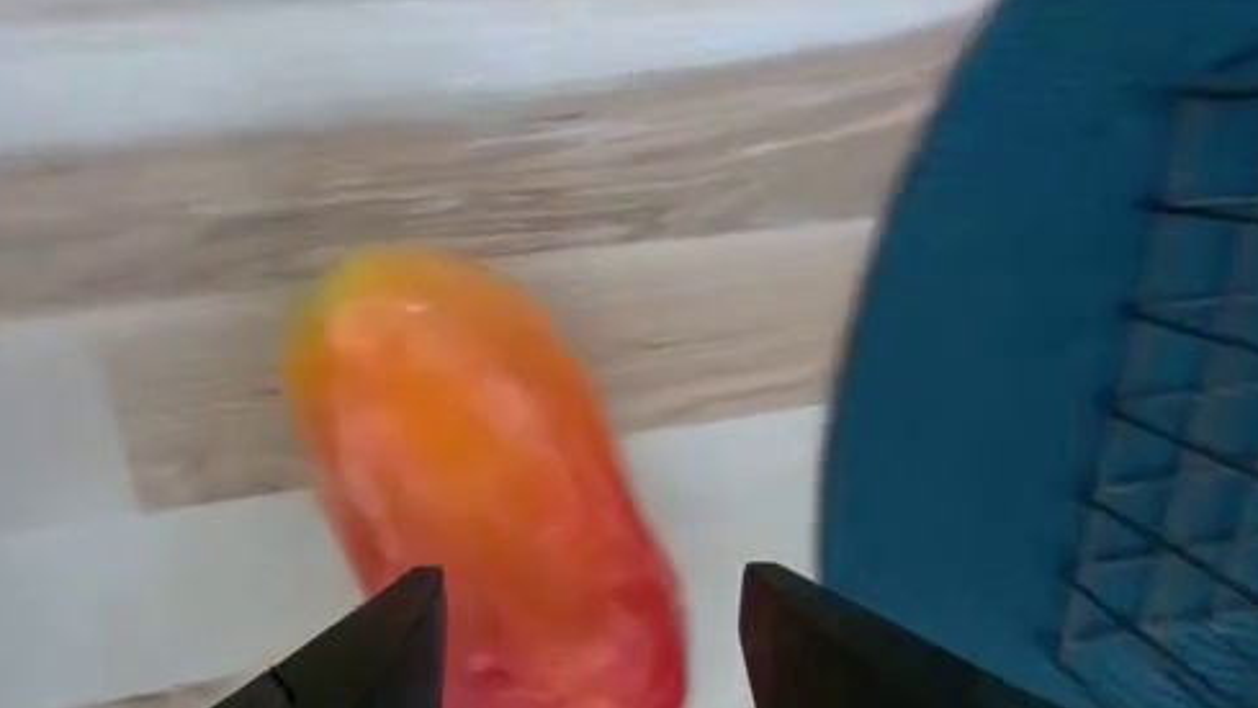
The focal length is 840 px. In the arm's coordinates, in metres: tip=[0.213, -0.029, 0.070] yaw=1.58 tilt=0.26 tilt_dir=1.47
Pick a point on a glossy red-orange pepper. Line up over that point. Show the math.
Glossy red-orange pepper: pixel (472, 485)
Where the gripper would land: (518, 487)
Offset right in the picture ≈ -0.008 m
Offset up in the picture ≈ 0.001 m
Picture right, in the arm's axes = (cos(yaw), sin(yaw)) = (cos(1.58), sin(1.58)) = (-0.009, 1.000)
Picture up, in the arm's axes = (-sin(yaw), cos(yaw)) = (-1.000, -0.009)
Move = offset right × picture right + offset up × picture up = -0.008 × (-0.009, 1.000) + 0.001 × (-1.000, -0.009) = (-0.001, -0.008) m
Target = tip + move = (0.213, -0.029) + (-0.001, -0.008) = (0.212, -0.037) m
Distance to move = √((-0.001)² + (-0.008)²) = 0.008 m
Lined up already (within 0.02 m)? 0.008 < 0.02, so yes
